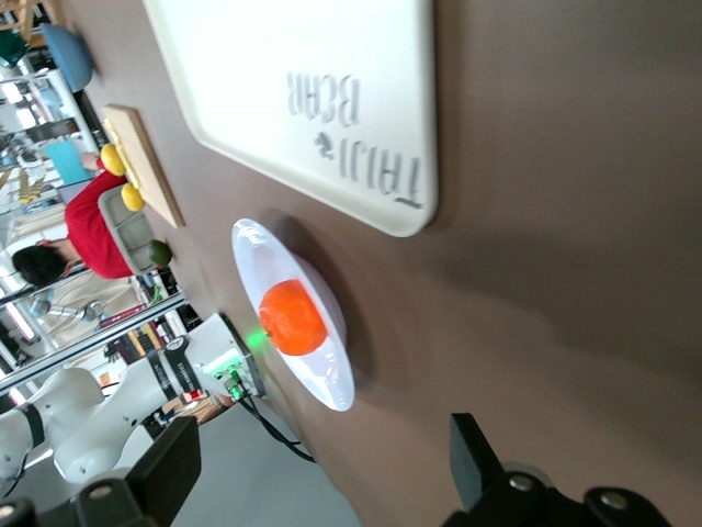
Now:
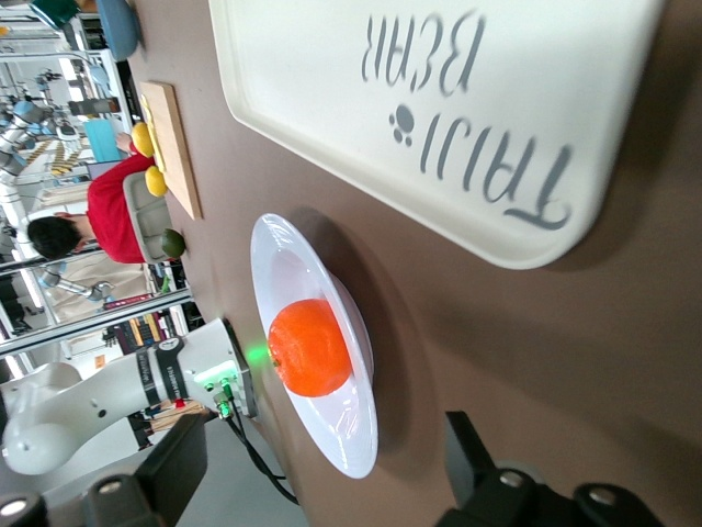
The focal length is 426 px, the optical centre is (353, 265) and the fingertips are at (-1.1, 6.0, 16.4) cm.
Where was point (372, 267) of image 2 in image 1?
[328, 249]
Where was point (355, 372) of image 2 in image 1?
[329, 330]
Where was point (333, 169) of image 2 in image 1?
[283, 179]
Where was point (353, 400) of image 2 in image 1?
[332, 353]
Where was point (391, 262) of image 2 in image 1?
[341, 243]
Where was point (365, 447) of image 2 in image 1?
[347, 386]
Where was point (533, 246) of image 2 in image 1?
[412, 220]
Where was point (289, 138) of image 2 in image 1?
[246, 158]
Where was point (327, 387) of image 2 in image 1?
[310, 344]
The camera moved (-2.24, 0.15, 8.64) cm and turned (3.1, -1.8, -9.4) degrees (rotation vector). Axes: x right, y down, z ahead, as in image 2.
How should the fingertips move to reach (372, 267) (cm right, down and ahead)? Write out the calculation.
Same point in image 1: (328, 249)
Lens distortion: small
Without the rotation = (328, 249) rotated by (-3.1, 1.8, 9.4) degrees = (342, 269)
Disparity in x = 342 - 372 = -30 px
Pixels from centre = 342 - 353 = -11 px
Depth = (focal length * move right - pixels from centre * move ahead) / disparity = (426 * (-2.24) - (-11) * 8.64) / (-30) = (-954.24 - (-95.04)) / (-30) = -859.2 / (-30) = 28.6 cm
Right of the camera = (x - centre x) * depth / focal length = (372 - 353) * 28.6 / 426 = 1.3 cm
Down from the camera = (y - centre y) * depth / focal length = (267 - 265) * 28.6 / 426 = 0.1 cm
Offset = (right, down, depth) - fingertips = (1.3, 0.1, 28.6) - (-1.1, 6.0, 16.4) = (2.4, -5.9, 12.2) cm
If I closed now, would that point be between the fingertips? no
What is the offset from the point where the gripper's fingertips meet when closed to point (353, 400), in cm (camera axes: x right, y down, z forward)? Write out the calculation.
Same point in image 1: (332, 353)
Lens distortion: small
Without the rotation = (332, 353) rotated by (-3.1, 1.8, 9.4) degrees = (329, 373)
Disparity in y = 373 - 400 = -27 px
Pixels from centre = 373 - 265 = 108 px
Depth = (focal length * move down - pixels from centre * move ahead) / disparity = (426 * 0.15 - 108 * 8.64) / (-27) = (63.9 - 933.12) / (-27) = -869.22 / (-27) = 32.2 cm
Right of the camera = (x - centre x) * depth / focal length = (353 - 353) * 32.2 / 426 = 0.0 cm
Down from the camera = (y - centre y) * depth / focal length = (400 - 265) * 32.2 / 426 = 10.2 cm
Offset = (right, down, depth) - fingertips = (0.0, 10.2, 32.2) - (-1.1, 6.0, 16.4) = (1.1, 4.2, 15.8) cm
If I closed now, would that point be between the fingertips? no
